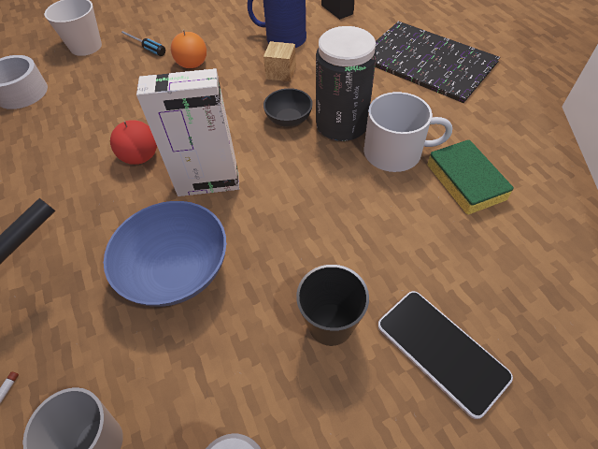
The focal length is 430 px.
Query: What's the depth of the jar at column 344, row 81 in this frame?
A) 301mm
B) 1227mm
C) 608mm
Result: C) 608mm
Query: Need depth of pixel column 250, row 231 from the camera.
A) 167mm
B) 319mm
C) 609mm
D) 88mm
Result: C) 609mm
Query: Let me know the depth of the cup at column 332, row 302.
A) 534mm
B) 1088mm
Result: A) 534mm
